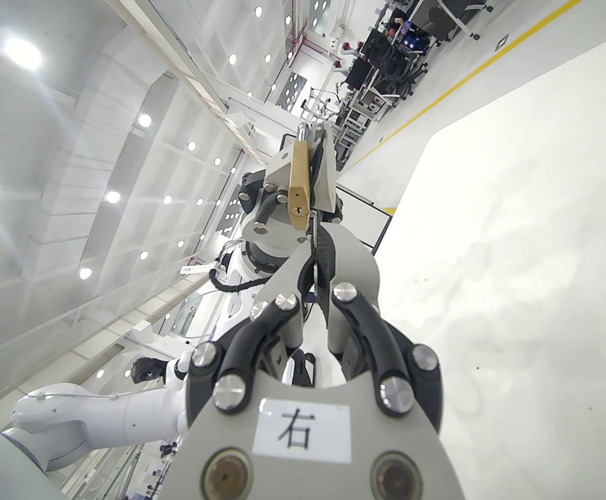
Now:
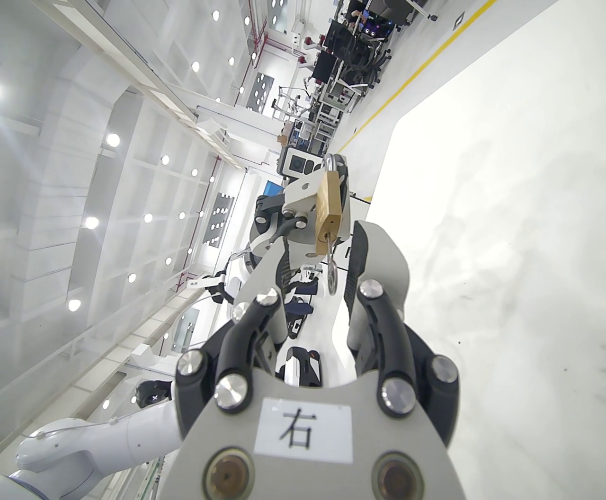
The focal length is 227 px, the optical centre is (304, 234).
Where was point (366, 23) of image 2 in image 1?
[406, 35]
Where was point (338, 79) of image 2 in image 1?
[370, 87]
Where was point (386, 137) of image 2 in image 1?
[413, 150]
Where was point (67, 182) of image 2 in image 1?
[95, 155]
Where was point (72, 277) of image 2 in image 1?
[87, 246]
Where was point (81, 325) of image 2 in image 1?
[89, 294]
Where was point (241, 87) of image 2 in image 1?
[274, 85]
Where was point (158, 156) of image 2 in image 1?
[185, 141]
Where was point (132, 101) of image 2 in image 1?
[168, 85]
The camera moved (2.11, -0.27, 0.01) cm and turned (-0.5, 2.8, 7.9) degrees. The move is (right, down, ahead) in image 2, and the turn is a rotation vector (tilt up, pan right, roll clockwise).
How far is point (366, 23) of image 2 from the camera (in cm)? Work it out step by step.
In image 1: (406, 35)
Lens distortion: too large to triangulate
Depth by eye ≈ 351.3 cm
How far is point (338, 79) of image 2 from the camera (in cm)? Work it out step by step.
In image 1: (370, 87)
Lens distortion: small
Without the rotation = (370, 87) rotated by (0.5, -2.8, -7.9) degrees = (338, 79)
Parallax in x = 338 − 338 = 0 px, too small to triangulate
Depth by eye ≈ 409.1 cm
